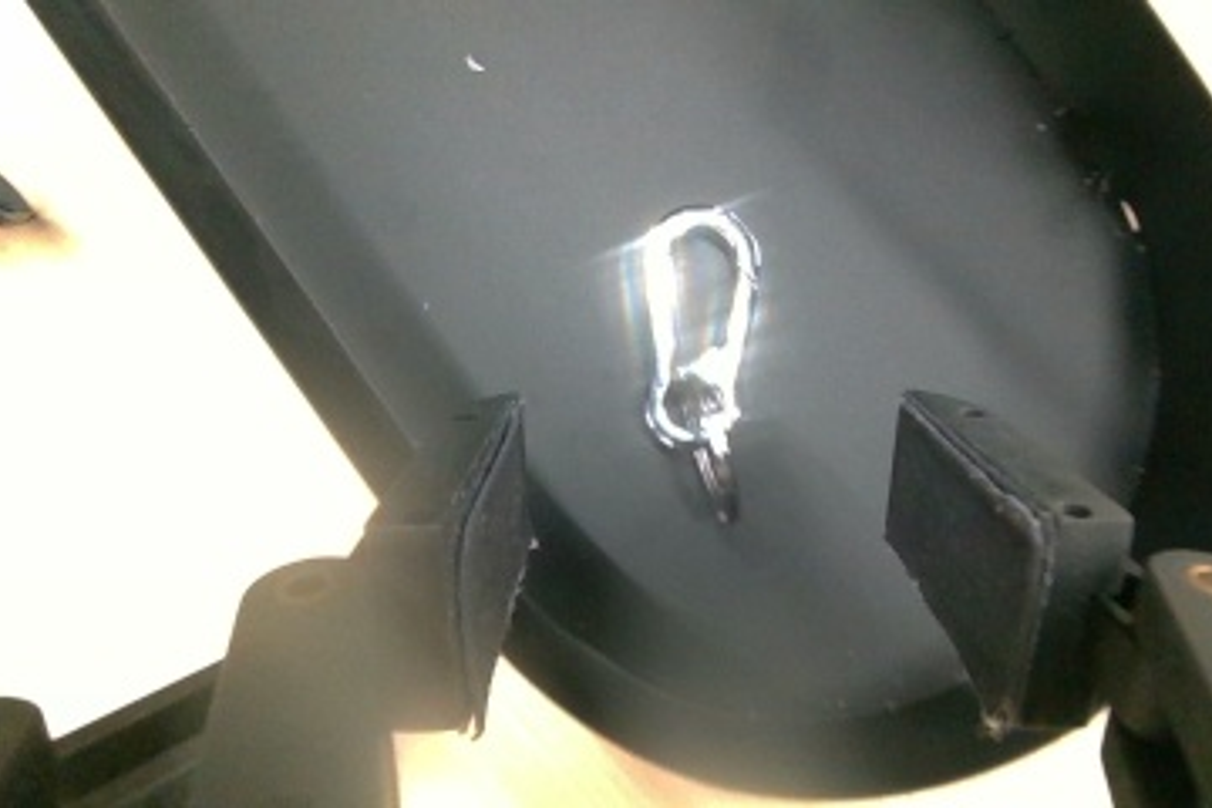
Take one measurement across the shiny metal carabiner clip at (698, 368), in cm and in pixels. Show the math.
Actual span ≈ 5.5 cm
Endpoints: (698, 210), (698, 476)
Span in pixels = 476 - 210 = 266 px
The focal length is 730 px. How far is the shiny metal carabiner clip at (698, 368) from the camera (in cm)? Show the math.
Depth = focal length · actual span / span in pixels = 730 · 5.5 / 266 = 15.1 cm
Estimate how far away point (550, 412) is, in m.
0.150
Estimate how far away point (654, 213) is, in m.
0.151
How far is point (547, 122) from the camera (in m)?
0.150
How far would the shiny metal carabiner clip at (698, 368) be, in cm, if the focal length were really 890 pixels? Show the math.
Depth = focal length · actual span / span in pixels = 890 · 5.5 / 266 = 18.4 cm
